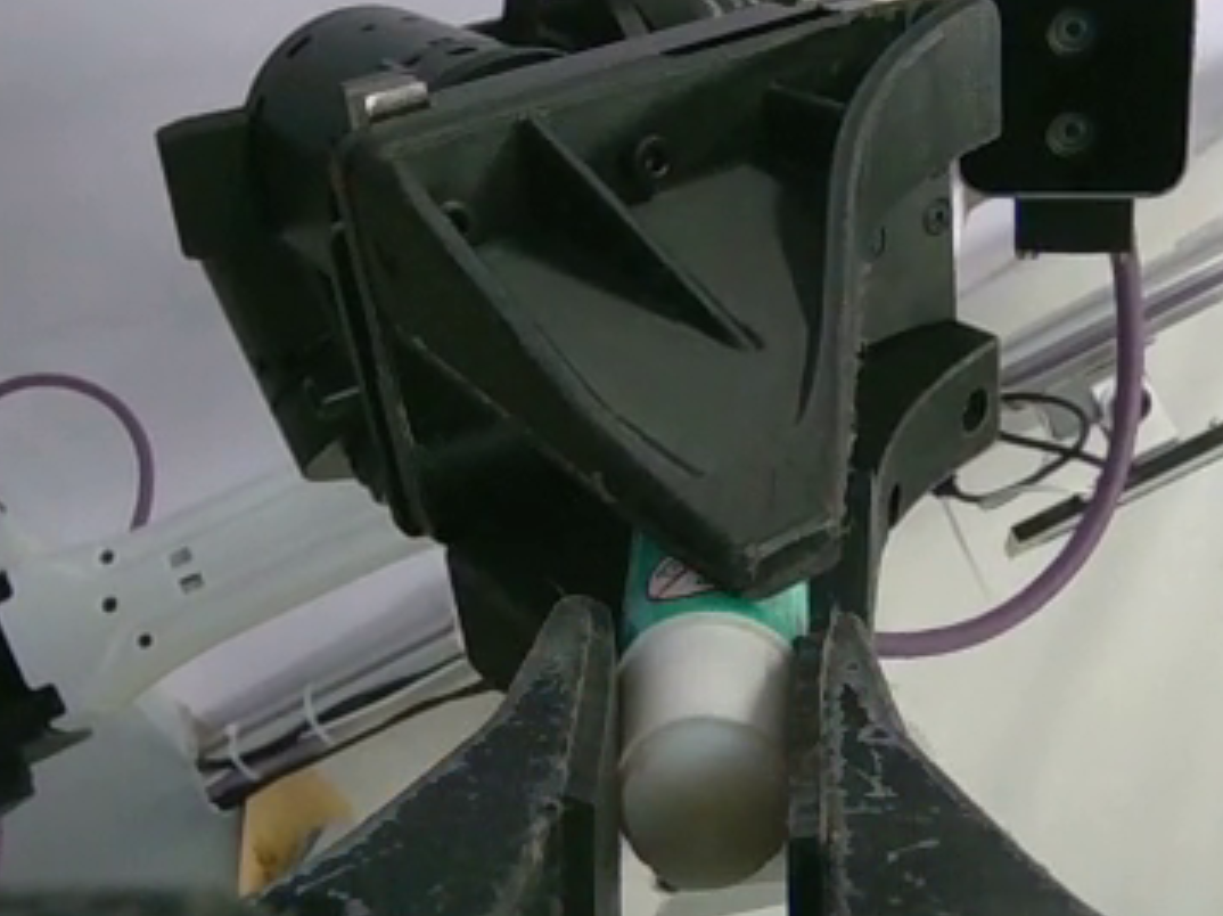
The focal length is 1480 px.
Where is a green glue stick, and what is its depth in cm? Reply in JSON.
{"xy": [698, 760], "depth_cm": 10.1}
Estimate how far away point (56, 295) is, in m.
0.79
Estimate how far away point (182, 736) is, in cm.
91.9
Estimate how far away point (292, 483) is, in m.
0.57
